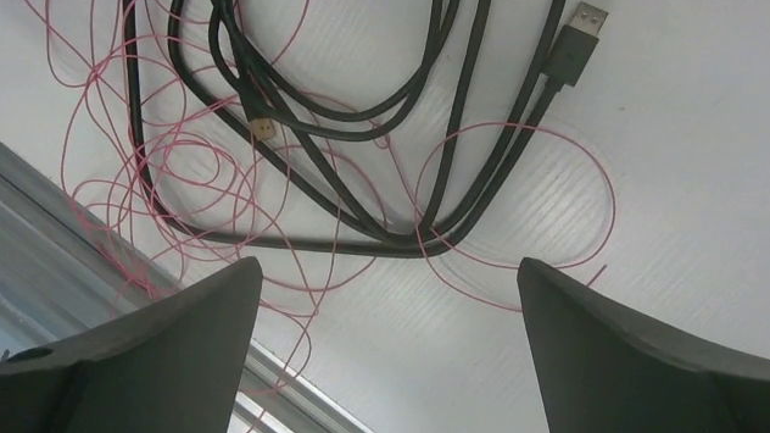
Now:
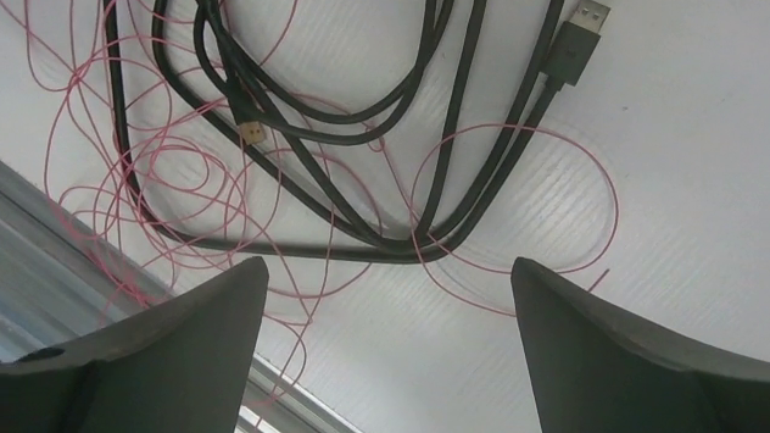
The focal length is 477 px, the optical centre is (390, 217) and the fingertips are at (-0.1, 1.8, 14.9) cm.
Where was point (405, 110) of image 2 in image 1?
[410, 109]
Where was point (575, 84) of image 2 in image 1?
[574, 85]
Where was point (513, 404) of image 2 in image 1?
[515, 395]
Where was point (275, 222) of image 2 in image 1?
[283, 216]
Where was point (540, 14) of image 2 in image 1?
[541, 18]
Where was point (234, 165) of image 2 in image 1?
[244, 160]
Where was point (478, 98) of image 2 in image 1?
[481, 97]
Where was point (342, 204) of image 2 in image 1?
[349, 199]
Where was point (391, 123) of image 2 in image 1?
[397, 121]
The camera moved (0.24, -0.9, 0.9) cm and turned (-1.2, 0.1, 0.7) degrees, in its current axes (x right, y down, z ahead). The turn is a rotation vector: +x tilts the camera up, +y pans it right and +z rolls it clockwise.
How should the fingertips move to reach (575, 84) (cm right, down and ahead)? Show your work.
Same point in image 1: (574, 85)
Lens distortion: small
With the camera's turn undone = (574, 85) rotated by (1.2, -0.1, -0.7) degrees = (572, 72)
Disparity in y = 72 - 84 = -12 px
Pixels from centre = 72 - 217 = -145 px
Depth = (focal length * move down - pixels from centre * move ahead) / disparity = (477 * (-0.9) - (-145) * 0.9) / (-12) = (-429.3 - (-130.5)) / (-12) = -298.8 / (-12) = 24.9 cm
Right of the camera ~ 9.8 cm
Down from the camera ~ -7.0 cm
From the fingertips = (right, down, depth) - fingertips = (9.8, -7.0, 24.9) - (-0.1, 1.8, 14.9) = (9.9, -8.8, 10.0) cm
Would closing now pinch that exact spot? no
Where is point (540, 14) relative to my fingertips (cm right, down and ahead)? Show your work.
Same point in image 1: (541, 18)
Lens distortion: small
With the camera's turn undone = (541, 18) rotated by (1.2, -0.1, -0.7) degrees = (539, 4)
Disparity in y = 4 - 14 = -10 px
Pixels from centre = 4 - 217 = -213 px
Depth = (focal length * move down - pixels from centre * move ahead) / disparity = (477 * (-0.9) - (-213) * 0.9) / (-10) = (-429.3 - (-191.7)) / (-10) = -237.6 / (-10) = 23.8 cm
Right of the camera = (x - centre x) * depth / focal length = (540 - 390) * 23.8 / 477 = 7.5 cm
Down from the camera = (y - centre y) * depth / focal length = (14 - 217) * 23.8 / 477 = -10.1 cm
From the fingertips = (right, down, depth) - fingertips = (7.5, -10.1, 23.8) - (-0.1, 1.8, 14.9) = (7.6, -11.9, 8.9) cm
Would closing now pinch that exact spot? no
